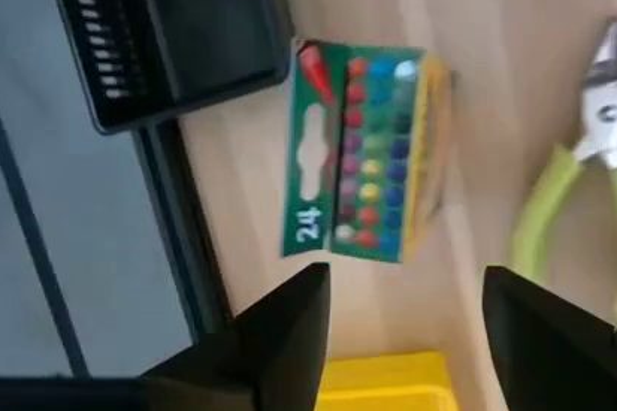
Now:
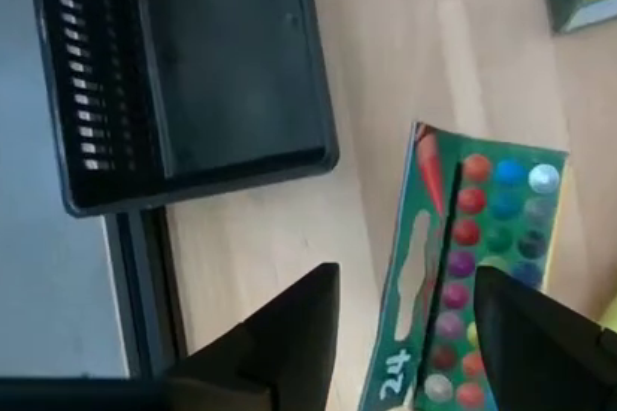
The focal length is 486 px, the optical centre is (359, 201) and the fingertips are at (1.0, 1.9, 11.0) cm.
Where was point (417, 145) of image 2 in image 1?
[299, 56]
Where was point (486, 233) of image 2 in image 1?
[367, 118]
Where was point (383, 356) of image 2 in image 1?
[292, 211]
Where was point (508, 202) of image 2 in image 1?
[380, 92]
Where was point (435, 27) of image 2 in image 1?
out of view
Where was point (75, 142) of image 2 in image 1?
[95, 77]
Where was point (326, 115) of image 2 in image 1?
[277, 39]
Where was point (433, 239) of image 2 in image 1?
[330, 126]
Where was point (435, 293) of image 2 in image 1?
[337, 167]
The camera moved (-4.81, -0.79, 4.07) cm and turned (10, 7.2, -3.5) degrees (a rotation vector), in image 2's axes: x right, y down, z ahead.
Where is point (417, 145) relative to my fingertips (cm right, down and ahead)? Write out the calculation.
Same point in image 1: (299, 56)
Lens distortion: small
With the camera's turn undone = (299, 56) rotated by (-10, -7.2, 3.5) degrees = (245, 137)
Disparity in x = 245 − 417 = -172 px
Pixels from centre = 245 − 359 = -114 px
Depth = (focal length × move right − pixels from centre × move ahead) / disparity = (486 × (-4.81) − (-114) × 4.07) / (-172) = (-2337.66 − (-463.98)) / (-172) = -1873.68 / (-172) = 10.9 cm
Right of the camera = (x − centre x) × depth / focal length = (417 − 359) × 10.9 / 486 = 1.3 cm
Down from the camera = (y − centre y) × depth / focal length = (145 − 201) × 10.9 / 486 = -1.3 cm
From the fingertips = (right, down, depth) − fingertips = (1.3, -1.3, 10.9) − (1.0, 1.9, 11.0) = (0.3, -3.2, -0.1) cm
Between the fingers? no
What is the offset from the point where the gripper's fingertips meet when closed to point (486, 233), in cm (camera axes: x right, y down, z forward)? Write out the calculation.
Same point in image 1: (367, 118)
Lens distortion: small
With the camera's turn undone = (367, 118) rotated by (-10, -7.2, 3.5) degrees = (308, 202)
Disparity in x = 308 − 486 = -178 px
Pixels from centre = 308 − 359 = -51 px
Depth = (focal length × move right − pixels from centre × move ahead) / disparity = (486 × (-4.81) − (-51) × 4.07) / (-178) = (-2337.66 − (-207.57)) / (-178) = -2130.09 / (-178) = 12.0 cm
Right of the camera = (x − centre x) × depth / focal length = (486 − 359) × 12.0 / 486 = 3.1 cm
Down from the camera = (y − centre y) × depth / focal length = (233 − 201) × 12.0 / 486 = 0.8 cm
From the fingertips = (right, down, depth) − fingertips = (3.1, 0.8, 12.0) − (1.0, 1.9, 11.0) = (2.1, -1.1, 1.0) cm
Between the fingers? maybe
